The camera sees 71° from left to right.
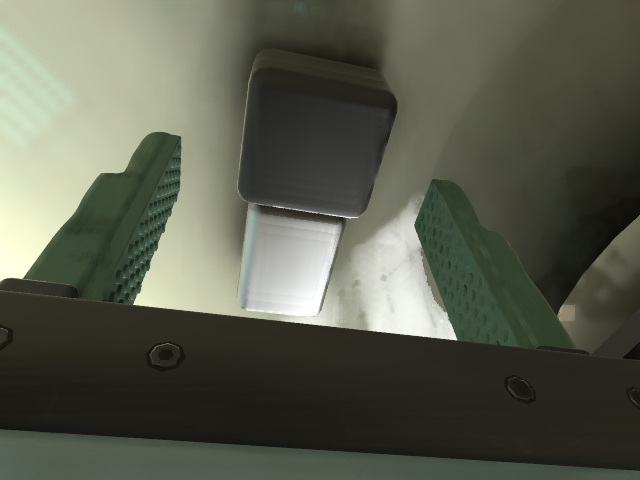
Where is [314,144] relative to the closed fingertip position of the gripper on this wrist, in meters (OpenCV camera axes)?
(0.003, -0.013, 0.000)

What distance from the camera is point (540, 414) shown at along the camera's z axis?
0.207 feet

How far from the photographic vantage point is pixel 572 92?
0.593ft

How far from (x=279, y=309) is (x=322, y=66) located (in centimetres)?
10.4

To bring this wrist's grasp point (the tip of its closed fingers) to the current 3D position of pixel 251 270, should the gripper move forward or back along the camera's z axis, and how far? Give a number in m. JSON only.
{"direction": "forward", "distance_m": 0.037}

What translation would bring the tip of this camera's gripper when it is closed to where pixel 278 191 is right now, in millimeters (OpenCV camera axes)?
(-10, 2, 9)

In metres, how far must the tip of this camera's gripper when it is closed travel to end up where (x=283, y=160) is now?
0.01

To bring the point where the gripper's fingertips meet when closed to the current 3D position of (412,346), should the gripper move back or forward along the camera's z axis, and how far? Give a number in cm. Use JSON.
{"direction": "back", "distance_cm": 8.3}

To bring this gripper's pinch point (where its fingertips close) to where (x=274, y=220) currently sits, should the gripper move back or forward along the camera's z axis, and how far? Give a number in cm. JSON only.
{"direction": "forward", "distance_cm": 2.2}

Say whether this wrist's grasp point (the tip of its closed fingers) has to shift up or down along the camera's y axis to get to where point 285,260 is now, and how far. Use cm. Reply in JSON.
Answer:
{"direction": "down", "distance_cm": 2.7}

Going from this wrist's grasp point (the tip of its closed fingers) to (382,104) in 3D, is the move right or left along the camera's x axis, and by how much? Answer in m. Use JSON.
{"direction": "right", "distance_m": 0.025}

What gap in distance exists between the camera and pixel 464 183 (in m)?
0.20

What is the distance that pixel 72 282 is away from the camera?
3.19 inches

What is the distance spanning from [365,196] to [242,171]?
45 millimetres

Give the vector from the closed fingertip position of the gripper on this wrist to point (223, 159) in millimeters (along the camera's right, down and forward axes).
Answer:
(-36, -15, 39)

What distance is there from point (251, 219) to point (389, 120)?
6.5cm

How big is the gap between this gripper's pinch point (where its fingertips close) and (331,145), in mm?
15

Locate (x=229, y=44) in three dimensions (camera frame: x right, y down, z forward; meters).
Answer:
(-0.033, -0.071, 0.164)

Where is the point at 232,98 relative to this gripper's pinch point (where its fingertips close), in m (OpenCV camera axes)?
(-0.030, -0.036, 0.024)

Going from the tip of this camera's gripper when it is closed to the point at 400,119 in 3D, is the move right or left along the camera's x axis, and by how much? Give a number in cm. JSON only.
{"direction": "right", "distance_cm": 3.7}
